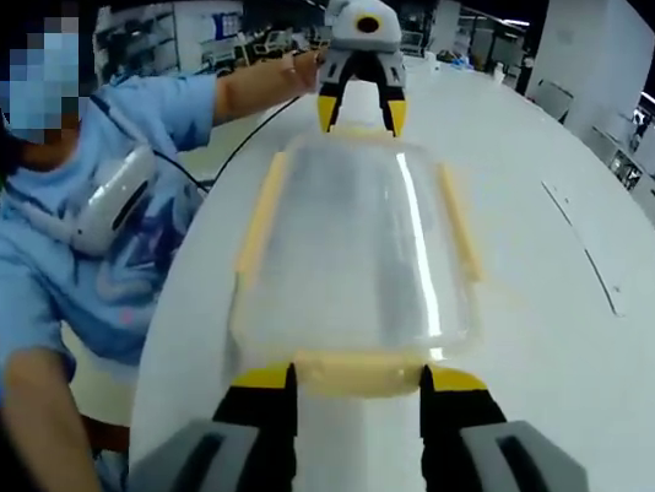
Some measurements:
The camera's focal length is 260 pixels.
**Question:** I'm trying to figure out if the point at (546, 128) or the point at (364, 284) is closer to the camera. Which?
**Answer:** the point at (364, 284)

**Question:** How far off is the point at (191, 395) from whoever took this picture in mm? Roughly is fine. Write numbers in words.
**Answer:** one hundred sixty-six millimetres

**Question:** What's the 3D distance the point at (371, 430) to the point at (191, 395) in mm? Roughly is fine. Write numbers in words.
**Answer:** one hundred forty-five millimetres

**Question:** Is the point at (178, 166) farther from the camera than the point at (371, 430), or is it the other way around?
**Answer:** the point at (178, 166)

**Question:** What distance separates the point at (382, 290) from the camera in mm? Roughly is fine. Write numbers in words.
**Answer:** one hundred ninety millimetres

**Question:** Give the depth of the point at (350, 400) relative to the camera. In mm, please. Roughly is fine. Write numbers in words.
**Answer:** one hundred sixty-five millimetres

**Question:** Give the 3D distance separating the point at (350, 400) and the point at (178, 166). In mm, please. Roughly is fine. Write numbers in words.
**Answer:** three hundred eighty-nine millimetres

